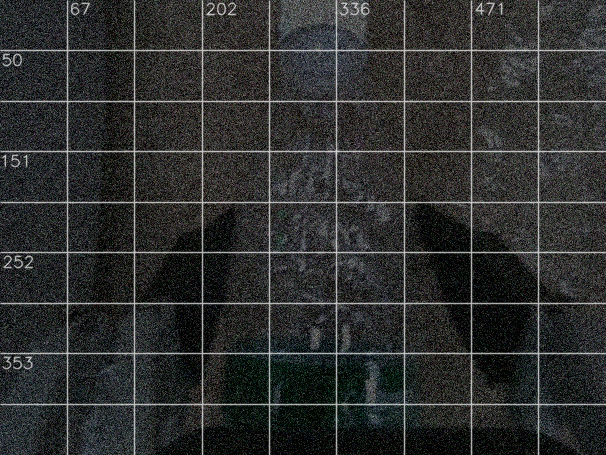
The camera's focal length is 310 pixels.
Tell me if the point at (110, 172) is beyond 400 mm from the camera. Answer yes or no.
no
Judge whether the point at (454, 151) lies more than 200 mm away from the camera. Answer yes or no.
no
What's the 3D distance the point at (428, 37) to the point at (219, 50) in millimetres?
101 mm
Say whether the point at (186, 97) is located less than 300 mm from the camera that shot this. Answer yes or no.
yes
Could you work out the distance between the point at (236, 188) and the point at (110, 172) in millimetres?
83 mm
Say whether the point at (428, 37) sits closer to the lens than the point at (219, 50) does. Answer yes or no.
yes
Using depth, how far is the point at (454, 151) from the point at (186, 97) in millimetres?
132 mm
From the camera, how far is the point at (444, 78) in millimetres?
126 mm
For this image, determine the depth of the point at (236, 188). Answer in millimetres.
151 mm
